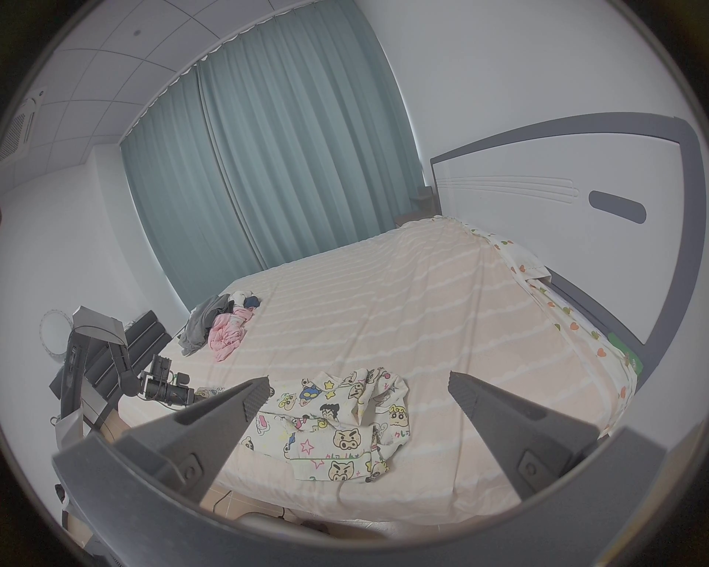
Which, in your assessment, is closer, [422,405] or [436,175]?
[422,405]

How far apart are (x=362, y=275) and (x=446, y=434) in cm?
70.7

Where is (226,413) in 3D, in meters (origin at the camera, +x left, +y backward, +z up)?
(0.048, -0.055, -0.048)

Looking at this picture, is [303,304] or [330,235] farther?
[330,235]

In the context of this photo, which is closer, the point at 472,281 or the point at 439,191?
the point at 472,281

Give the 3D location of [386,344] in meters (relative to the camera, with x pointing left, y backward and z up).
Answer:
(-0.082, -0.466, -0.154)

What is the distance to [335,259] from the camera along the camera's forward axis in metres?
1.240

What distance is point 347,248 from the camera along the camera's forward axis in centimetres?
139.2

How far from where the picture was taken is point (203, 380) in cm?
53.9

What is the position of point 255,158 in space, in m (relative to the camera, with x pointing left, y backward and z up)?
(0.894, -1.417, 1.131)

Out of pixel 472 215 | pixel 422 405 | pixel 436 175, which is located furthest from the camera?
pixel 436 175

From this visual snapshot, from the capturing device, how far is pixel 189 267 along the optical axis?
191.8 cm

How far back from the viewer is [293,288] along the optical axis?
1.040 m

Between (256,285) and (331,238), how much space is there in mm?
799

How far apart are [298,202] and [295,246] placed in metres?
0.424

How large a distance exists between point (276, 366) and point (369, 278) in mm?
514

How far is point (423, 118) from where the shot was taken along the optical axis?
3.360 feet

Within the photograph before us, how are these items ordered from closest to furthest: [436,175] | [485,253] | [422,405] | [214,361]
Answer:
[422,405] < [485,253] < [214,361] < [436,175]

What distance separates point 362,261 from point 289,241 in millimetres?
1023

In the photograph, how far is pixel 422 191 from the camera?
4.788 feet

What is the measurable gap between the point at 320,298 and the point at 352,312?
0.231 m

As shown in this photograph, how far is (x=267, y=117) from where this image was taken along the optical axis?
4.114ft

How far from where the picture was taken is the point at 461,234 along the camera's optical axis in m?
0.686
